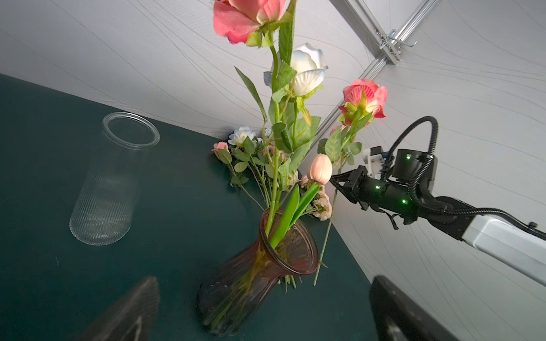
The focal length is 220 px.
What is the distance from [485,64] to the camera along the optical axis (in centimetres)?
68.4

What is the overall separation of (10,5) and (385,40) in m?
0.98

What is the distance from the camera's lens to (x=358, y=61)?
87.4 cm

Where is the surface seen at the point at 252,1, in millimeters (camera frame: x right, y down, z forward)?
(-17, -133, 180)

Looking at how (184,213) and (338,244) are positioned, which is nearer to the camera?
(184,213)

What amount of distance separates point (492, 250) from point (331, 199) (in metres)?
0.62

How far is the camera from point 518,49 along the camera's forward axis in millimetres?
640

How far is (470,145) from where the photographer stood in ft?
2.21

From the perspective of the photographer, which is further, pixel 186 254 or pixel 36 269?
pixel 186 254

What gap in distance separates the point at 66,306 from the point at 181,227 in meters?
0.20

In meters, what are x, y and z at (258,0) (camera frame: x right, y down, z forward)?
(-0.013, -0.132, 0.179)

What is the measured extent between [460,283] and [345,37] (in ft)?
2.59

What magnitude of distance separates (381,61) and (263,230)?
889mm

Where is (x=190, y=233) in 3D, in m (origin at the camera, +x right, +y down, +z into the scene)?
(-0.176, 0.125, 0.457)

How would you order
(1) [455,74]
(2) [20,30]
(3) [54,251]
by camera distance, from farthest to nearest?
(1) [455,74], (2) [20,30], (3) [54,251]

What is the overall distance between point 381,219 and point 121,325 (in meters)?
0.88

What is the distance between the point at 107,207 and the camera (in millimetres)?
306

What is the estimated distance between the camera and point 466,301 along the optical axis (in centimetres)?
62.9

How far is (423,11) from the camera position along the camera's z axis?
2.676 feet

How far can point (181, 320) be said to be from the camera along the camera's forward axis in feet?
1.13

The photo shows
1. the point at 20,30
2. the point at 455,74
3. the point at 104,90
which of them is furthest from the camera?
the point at 455,74

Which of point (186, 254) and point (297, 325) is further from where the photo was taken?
point (297, 325)

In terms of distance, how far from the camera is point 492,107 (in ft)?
2.14
